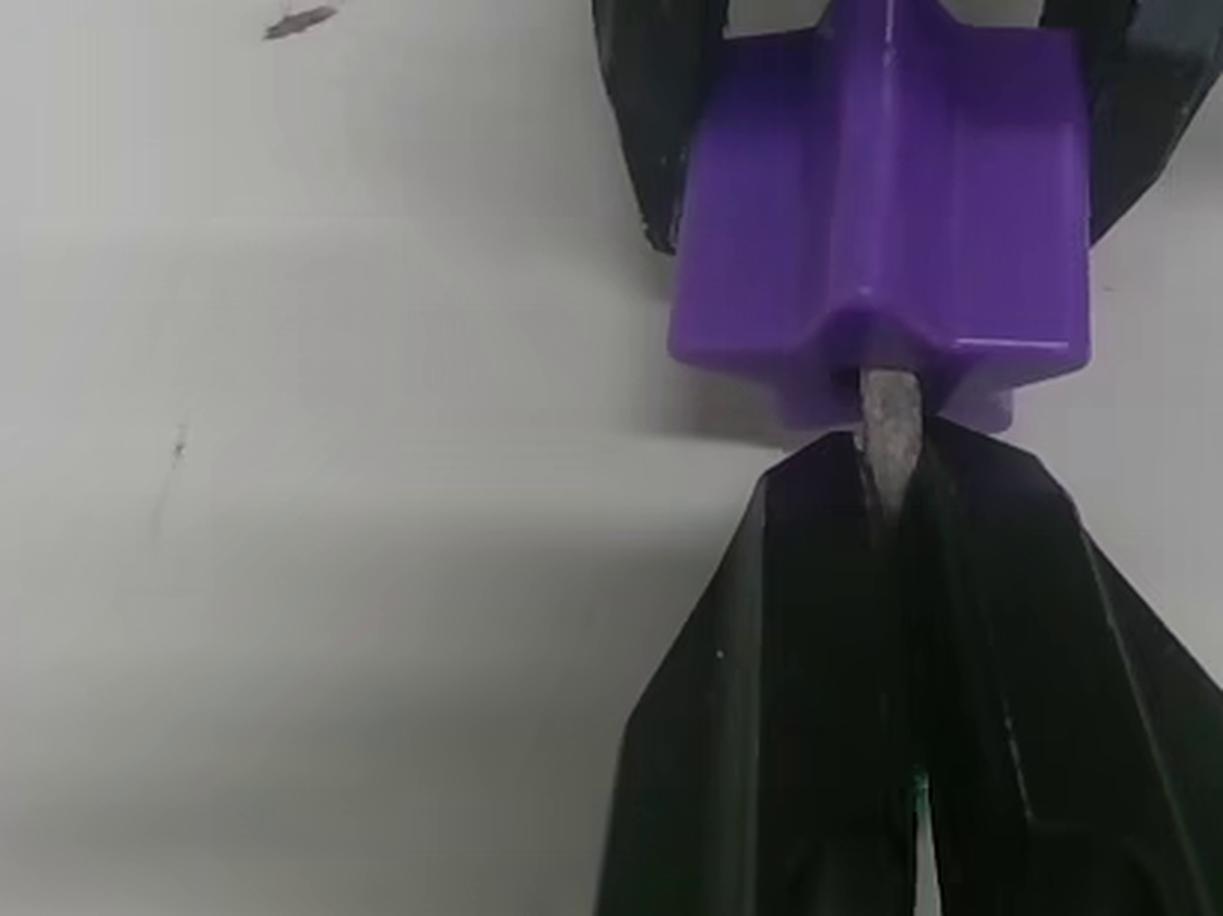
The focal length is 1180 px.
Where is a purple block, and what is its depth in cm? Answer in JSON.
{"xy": [885, 194], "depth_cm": 8.3}
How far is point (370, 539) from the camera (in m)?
0.111
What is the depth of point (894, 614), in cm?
7.1
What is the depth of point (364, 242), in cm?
12.1
